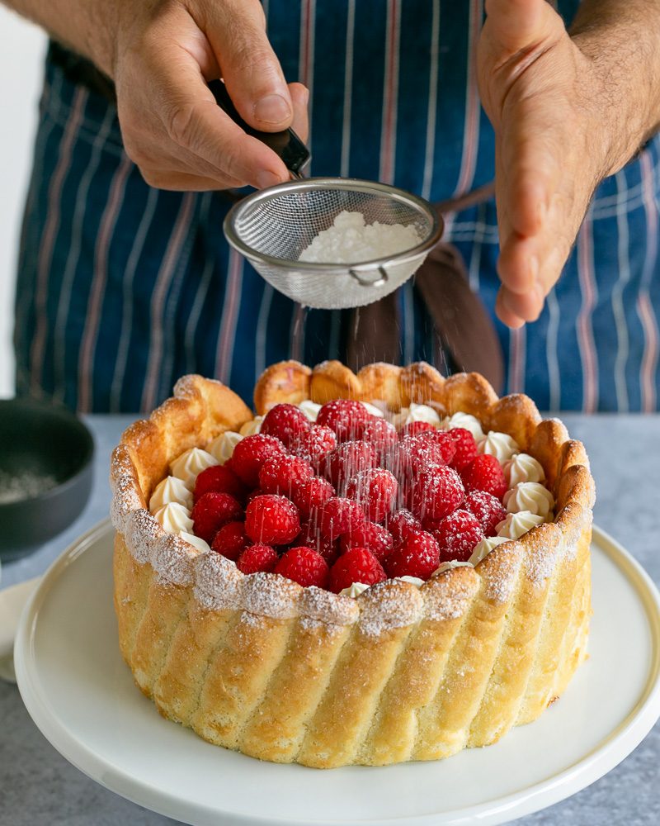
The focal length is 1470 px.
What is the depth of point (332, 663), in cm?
55.6
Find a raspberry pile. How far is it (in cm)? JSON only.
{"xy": [347, 499], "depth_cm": 61.1}
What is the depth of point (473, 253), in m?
0.85
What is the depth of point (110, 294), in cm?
89.3
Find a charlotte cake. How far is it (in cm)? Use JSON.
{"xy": [392, 573], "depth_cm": 58.8}
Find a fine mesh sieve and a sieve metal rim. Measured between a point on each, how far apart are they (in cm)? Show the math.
Fine mesh sieve: at (315, 212), depth ≈ 68.0 cm
Sieve metal rim: at (332, 184), depth ≈ 67.4 cm
Gap in the image plane ≈ 1.4 cm
Depth gap = 68.0 - 67.4 = 0.6 cm
Straight-line distance = sqrt(gap in the image plane^2 + depth gap^2) = sqrt(1.4^2 + 0.6^2) = 1.5 cm
